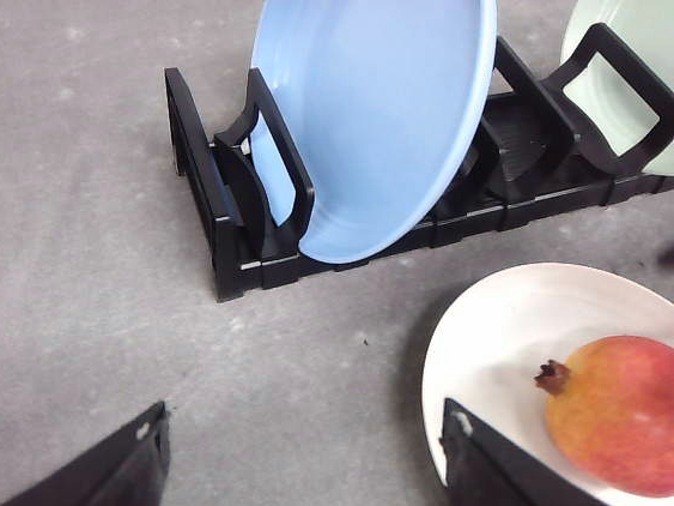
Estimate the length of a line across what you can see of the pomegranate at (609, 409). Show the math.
True size: about 7.0 cm
Edge pixels: (609, 337), (609, 483)
Apparent size = 483 - 337 = 146 px
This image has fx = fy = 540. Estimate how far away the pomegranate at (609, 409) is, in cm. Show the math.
Depth = focal length * true size / apparent size = 540 * 7.0 / 146 = 25.9 cm
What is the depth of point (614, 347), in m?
0.269
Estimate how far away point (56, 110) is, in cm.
40.8
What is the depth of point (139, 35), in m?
0.466
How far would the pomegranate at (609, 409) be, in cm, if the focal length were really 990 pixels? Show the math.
Depth = focal length * true size / apparent size = 990 * 7.0 / 146 = 47.5 cm
